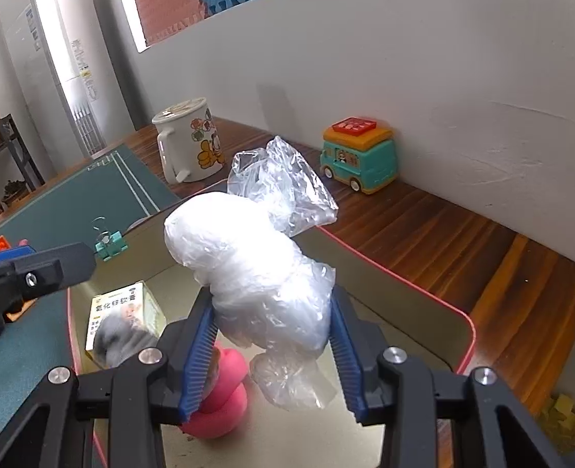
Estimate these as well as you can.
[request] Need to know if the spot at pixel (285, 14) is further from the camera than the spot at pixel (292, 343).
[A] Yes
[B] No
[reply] [A] Yes
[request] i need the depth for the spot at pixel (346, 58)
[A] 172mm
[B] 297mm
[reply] [B] 297mm
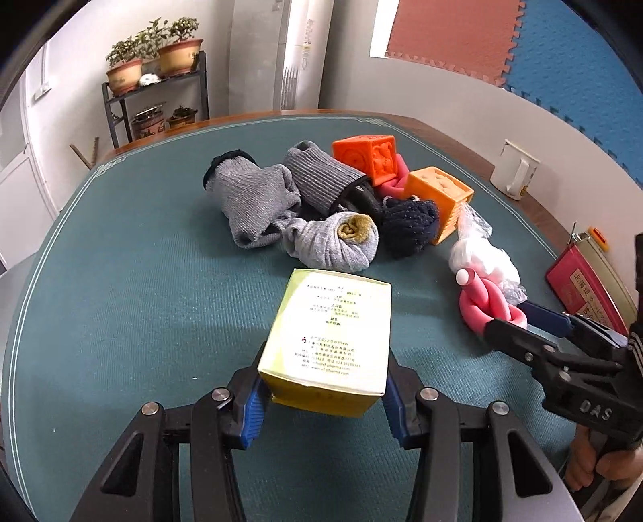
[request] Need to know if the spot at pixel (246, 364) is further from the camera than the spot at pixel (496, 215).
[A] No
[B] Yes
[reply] [A] No
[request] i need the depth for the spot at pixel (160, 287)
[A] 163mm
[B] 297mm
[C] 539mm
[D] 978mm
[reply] [A] 163mm
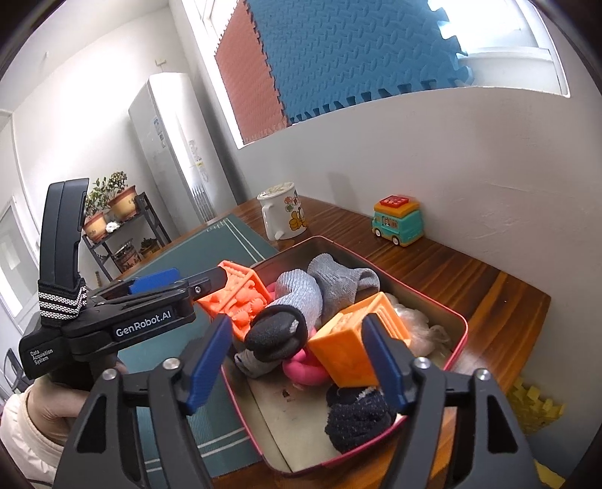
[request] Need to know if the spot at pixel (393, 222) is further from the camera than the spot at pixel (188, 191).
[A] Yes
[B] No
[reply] [B] No
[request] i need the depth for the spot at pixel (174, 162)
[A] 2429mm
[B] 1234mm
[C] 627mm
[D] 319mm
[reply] [B] 1234mm
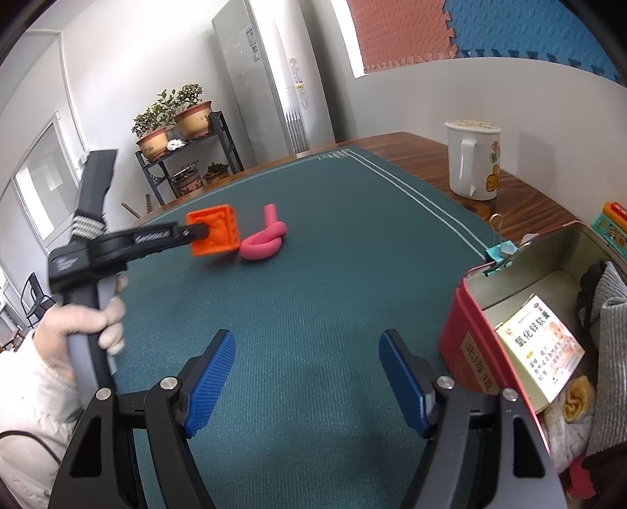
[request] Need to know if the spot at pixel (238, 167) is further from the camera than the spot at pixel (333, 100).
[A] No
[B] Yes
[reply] [B] Yes
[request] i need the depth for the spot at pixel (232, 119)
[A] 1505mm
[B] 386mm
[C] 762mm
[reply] [A] 1505mm
